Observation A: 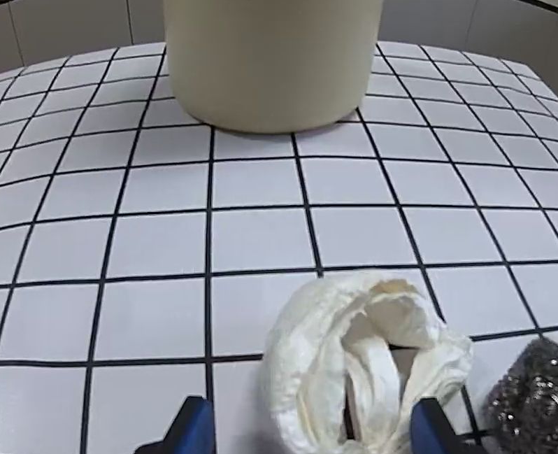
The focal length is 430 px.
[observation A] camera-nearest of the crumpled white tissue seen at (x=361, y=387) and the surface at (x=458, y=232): the crumpled white tissue seen at (x=361, y=387)
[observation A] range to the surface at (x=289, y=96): 0.223 m
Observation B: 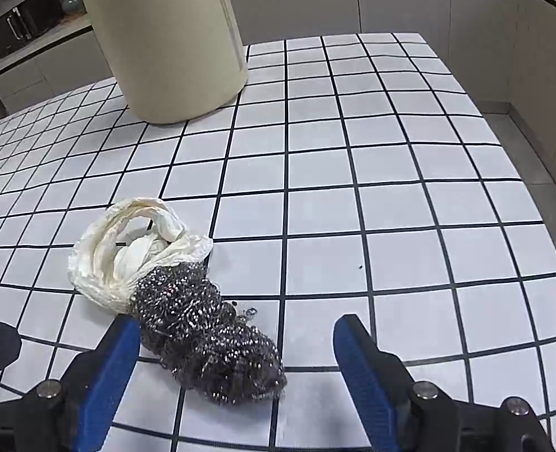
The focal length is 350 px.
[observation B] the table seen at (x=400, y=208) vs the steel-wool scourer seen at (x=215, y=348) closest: the steel-wool scourer
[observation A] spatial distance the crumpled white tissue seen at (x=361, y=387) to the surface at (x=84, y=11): 1.519 m
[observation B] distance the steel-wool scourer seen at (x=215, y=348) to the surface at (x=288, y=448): 0.058 m
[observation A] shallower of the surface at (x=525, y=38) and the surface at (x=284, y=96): the surface at (x=284, y=96)
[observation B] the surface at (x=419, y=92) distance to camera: 0.277 m
